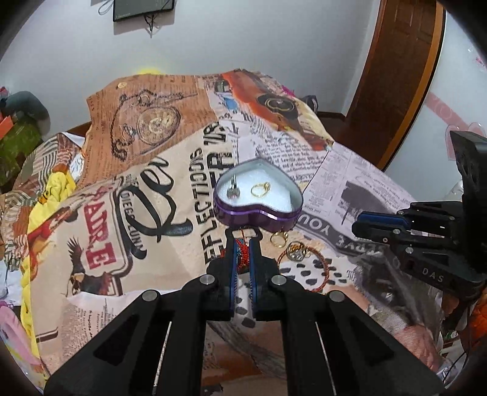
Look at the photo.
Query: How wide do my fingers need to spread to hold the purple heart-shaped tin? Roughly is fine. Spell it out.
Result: Ten centimetres.
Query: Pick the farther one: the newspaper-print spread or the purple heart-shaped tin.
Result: The newspaper-print spread.
